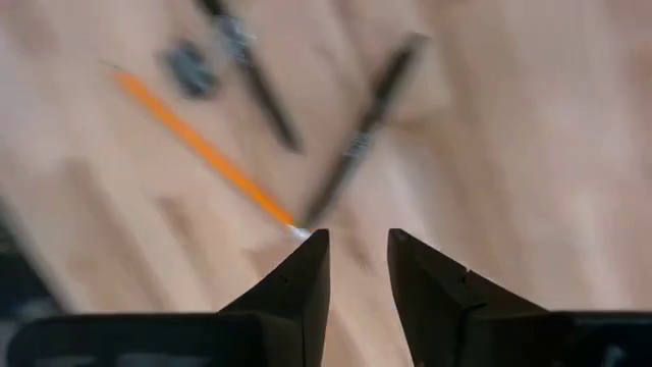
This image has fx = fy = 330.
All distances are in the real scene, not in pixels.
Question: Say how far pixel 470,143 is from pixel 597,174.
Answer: 7.9 centimetres

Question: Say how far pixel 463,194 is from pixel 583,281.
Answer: 10.3 centimetres

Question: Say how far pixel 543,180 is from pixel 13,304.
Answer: 43.9 centimetres

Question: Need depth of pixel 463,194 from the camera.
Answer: 21.4 centimetres

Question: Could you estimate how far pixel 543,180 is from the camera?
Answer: 20.6 centimetres

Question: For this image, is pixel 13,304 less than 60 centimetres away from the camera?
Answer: yes

